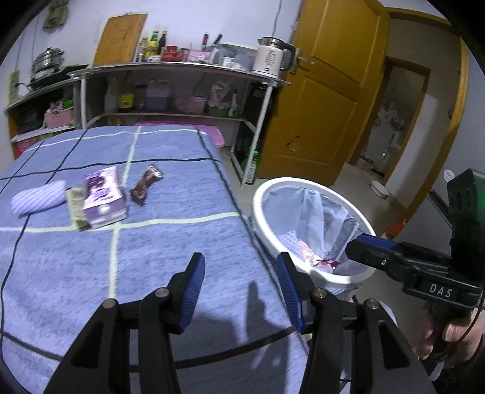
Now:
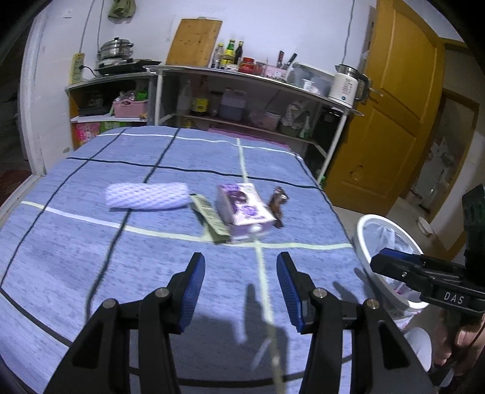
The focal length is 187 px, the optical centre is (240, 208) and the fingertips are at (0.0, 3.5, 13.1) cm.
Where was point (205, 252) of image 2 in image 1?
[71, 240]
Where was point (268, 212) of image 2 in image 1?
[118, 191]
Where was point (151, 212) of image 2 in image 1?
[42, 212]
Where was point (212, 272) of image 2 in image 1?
[73, 256]
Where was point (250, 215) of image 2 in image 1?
[100, 197]
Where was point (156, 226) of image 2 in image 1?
[43, 223]
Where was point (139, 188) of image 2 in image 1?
[31, 192]
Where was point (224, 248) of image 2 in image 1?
[86, 233]
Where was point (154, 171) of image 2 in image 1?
[54, 175]
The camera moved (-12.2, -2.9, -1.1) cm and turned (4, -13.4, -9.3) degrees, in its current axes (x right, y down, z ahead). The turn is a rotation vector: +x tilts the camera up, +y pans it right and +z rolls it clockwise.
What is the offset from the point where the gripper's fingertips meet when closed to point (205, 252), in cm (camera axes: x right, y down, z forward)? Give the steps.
Match in image 1: (71, 240)
Lens distortion: too large to triangulate
Depth ≈ 19.7 cm
Right of the camera ≈ -3.7 cm
Down from the camera ≈ 4.8 cm
Offset = (right, down, depth) - fingertips = (-3.7, 4.8, 19.7) - (0.0, 3.5, 13.1) = (-3.7, 1.3, 6.6) cm
Between the fingers? no
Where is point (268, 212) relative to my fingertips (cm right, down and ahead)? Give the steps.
Match in image 1: (118, 191)
Lens distortion: too large to triangulate
Depth ≈ 22.0 cm
Right of the camera = (x - centre x) · depth / focal length = (268 - 240) · 22.0 / 187 = 3.3 cm
Down from the camera = (y - centre y) · depth / focal length = (212 - 208) · 22.0 / 187 = 0.5 cm
Offset = (right, down, depth) - fingertips = (3.3, 0.5, 22.0) - (0.0, 3.5, 13.1) = (3.3, -3.0, 8.9) cm
Between the fingers? no
